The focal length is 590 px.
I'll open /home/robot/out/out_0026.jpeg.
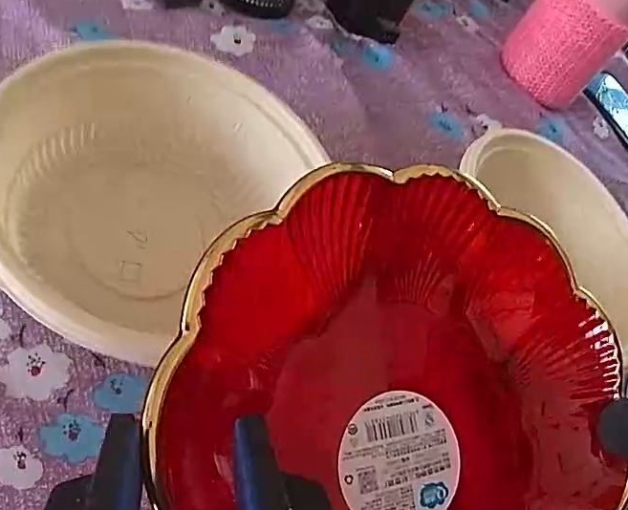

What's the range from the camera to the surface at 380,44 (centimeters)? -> 40.4 cm
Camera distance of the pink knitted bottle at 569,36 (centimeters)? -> 41.2 cm
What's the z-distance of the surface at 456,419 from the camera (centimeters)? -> 18.1 cm
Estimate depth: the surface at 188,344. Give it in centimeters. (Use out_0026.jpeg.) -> 12.6 cm
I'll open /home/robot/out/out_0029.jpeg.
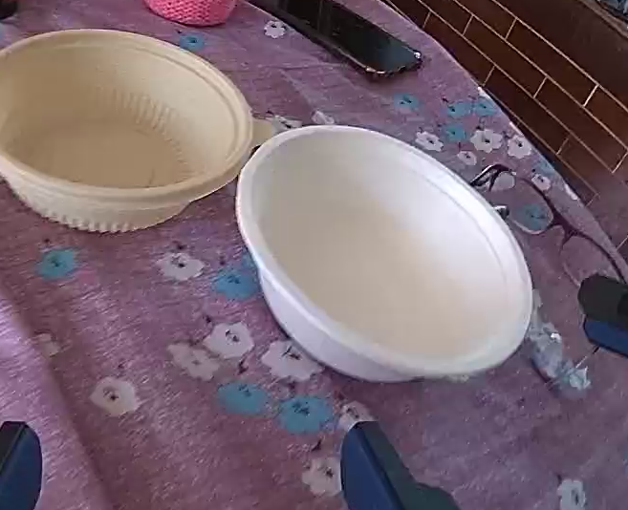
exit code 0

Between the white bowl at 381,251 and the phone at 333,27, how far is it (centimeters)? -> 27.8 cm
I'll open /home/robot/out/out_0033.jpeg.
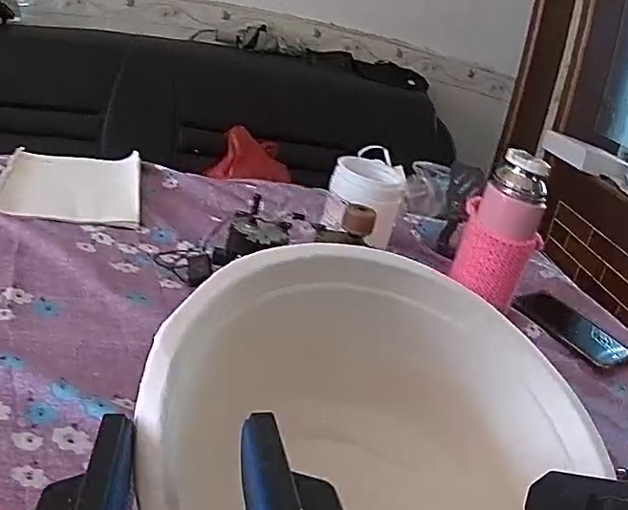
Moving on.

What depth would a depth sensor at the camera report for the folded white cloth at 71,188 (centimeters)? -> 66.4 cm
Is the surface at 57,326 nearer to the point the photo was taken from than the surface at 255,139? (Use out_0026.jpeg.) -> yes
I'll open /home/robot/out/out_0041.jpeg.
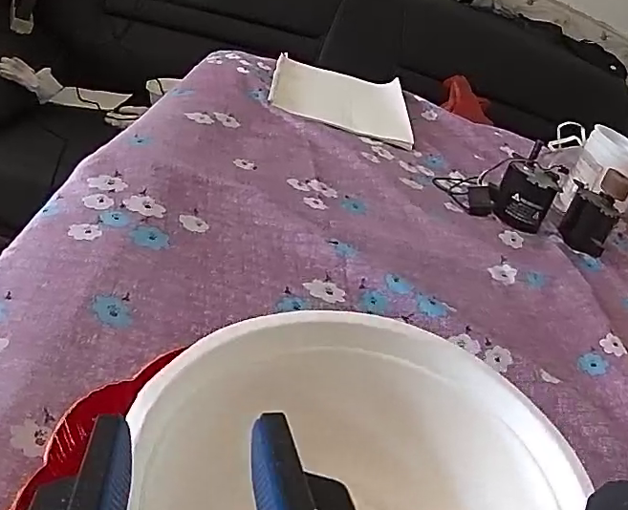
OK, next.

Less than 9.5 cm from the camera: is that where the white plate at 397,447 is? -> no
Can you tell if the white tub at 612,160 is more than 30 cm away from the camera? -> yes
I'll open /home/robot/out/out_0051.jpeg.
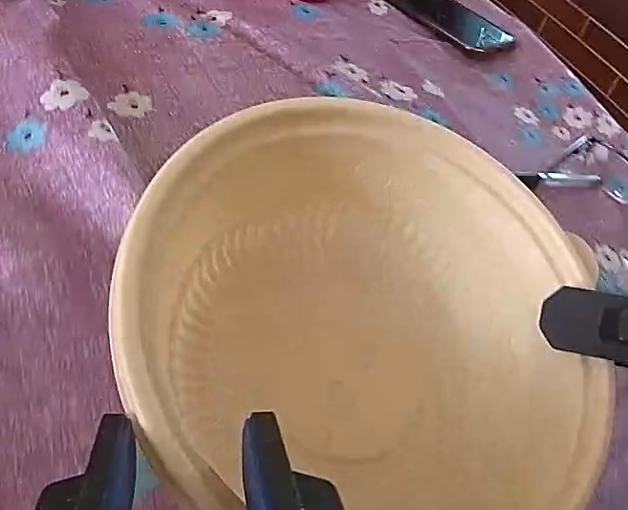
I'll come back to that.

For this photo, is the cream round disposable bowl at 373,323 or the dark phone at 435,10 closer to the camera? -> the cream round disposable bowl
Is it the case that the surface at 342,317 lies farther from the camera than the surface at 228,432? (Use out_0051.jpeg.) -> yes
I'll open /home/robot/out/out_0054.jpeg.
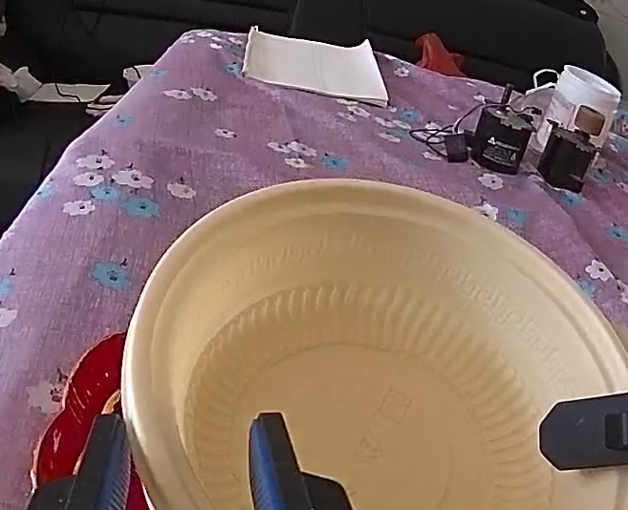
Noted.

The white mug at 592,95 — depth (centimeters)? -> 63.6 cm
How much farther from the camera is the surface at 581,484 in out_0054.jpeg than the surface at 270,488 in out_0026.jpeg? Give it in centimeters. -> 5.7 cm
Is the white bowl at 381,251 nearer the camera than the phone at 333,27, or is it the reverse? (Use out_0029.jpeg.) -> the white bowl
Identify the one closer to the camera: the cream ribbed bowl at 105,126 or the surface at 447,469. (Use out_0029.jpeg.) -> the surface at 447,469
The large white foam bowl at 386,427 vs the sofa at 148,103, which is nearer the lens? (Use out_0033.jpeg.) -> the large white foam bowl
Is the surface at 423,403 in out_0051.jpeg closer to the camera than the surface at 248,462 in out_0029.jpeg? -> yes
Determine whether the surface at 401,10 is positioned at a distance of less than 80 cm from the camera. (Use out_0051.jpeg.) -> yes
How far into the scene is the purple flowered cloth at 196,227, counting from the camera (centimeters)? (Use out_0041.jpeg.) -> 38.4 cm
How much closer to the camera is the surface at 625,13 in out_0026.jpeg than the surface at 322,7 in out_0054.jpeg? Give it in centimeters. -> 112.3 cm
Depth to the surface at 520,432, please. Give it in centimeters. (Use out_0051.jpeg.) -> 16.7 cm
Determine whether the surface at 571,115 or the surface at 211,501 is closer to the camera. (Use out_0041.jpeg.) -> the surface at 211,501
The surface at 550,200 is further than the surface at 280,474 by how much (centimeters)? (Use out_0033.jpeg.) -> 152.7 cm
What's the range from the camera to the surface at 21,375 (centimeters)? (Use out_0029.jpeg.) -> 20.4 cm
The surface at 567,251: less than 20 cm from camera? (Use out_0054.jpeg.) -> no
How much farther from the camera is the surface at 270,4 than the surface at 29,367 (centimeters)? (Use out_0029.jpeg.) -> 30.4 cm
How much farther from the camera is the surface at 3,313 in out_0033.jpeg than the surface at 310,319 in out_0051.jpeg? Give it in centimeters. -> 24.1 cm
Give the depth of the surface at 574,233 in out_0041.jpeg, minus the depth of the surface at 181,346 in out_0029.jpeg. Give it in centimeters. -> 34.4 cm
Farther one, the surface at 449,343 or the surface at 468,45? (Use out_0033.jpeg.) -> the surface at 468,45
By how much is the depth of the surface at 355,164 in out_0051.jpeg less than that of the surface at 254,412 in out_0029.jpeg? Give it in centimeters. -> 5.6 cm
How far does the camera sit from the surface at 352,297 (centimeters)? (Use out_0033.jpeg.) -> 17.8 cm
